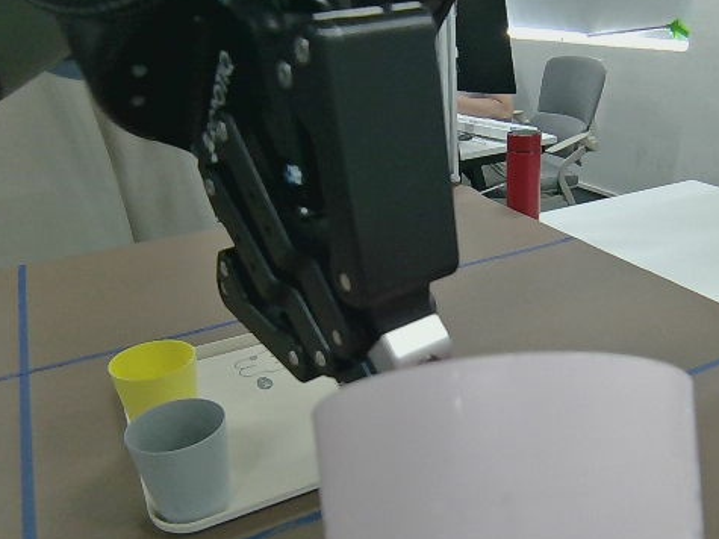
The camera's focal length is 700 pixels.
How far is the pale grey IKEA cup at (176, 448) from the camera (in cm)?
57.8
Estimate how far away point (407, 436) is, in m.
0.12
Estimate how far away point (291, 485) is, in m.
0.62
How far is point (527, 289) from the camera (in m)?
0.97
